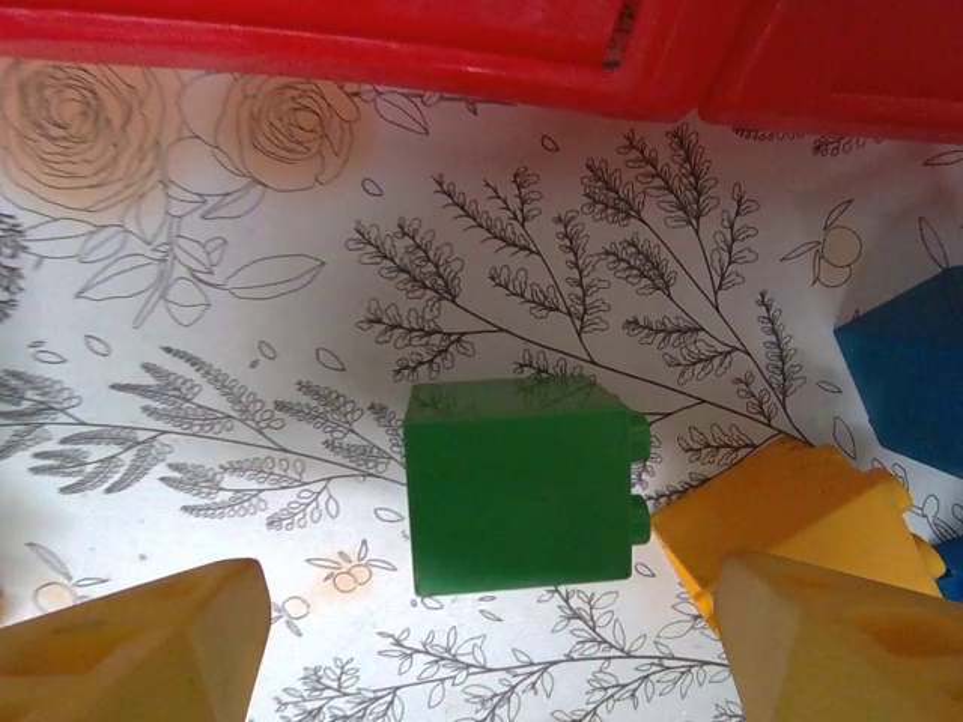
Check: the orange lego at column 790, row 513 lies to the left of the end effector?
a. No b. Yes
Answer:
a. No
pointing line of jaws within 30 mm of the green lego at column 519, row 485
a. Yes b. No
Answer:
a. Yes
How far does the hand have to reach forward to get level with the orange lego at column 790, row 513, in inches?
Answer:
0.7 in.
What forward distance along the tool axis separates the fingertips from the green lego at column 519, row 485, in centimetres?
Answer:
1.1 cm.
